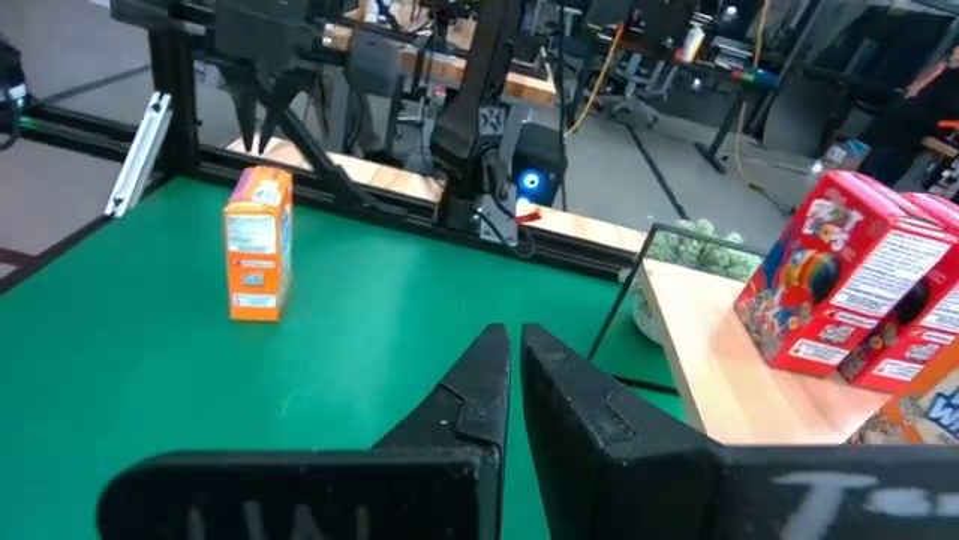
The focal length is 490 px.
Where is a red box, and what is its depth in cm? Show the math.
Location: (854, 252)
Edge pixels: (762, 356), (899, 196)
Apparent span = √((899 - 762)² + (356 - 196)²) = 211 px
Physical span ≈ 12.8 cm
Distance = focal length × physical span / apparent span = 490 × 12.8 / 211 = 29.7 cm
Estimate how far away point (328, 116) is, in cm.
169.6
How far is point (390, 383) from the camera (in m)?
0.43
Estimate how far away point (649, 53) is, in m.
3.67
